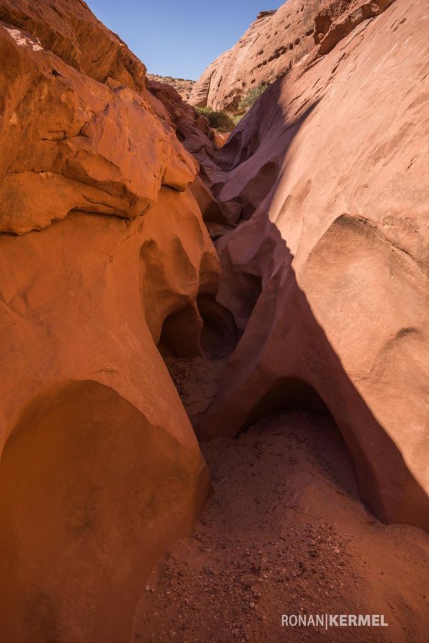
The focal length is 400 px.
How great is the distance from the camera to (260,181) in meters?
5.95

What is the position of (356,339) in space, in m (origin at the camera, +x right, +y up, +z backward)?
(0.90, -0.12, -2.53)

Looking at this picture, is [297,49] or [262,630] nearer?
[262,630]

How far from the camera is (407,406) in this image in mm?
2264

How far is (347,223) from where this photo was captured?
106 inches

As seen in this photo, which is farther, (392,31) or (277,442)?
(392,31)

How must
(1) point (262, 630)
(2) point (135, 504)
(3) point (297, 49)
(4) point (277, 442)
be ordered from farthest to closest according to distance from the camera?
(3) point (297, 49), (4) point (277, 442), (2) point (135, 504), (1) point (262, 630)

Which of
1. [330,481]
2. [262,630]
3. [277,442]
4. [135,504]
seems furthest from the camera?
[277,442]

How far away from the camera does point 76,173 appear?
224 centimetres

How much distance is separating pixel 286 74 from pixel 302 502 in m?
7.85

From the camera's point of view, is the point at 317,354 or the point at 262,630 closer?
the point at 262,630

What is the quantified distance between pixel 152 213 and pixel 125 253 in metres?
0.79

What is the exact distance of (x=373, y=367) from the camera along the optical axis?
241 centimetres

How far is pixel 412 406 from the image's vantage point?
7.37 feet

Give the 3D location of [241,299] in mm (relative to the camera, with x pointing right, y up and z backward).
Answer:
(338, 275, -5027)

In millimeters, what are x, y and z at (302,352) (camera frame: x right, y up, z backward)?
(641, -228, -2918)

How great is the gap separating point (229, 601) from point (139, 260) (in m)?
2.40

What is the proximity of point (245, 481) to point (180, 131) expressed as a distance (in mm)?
8366

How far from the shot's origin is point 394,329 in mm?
2354

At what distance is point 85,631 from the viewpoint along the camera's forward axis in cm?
173

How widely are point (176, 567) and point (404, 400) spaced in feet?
5.16

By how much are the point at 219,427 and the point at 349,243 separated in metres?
1.90

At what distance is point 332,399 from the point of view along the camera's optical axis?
8.78 ft
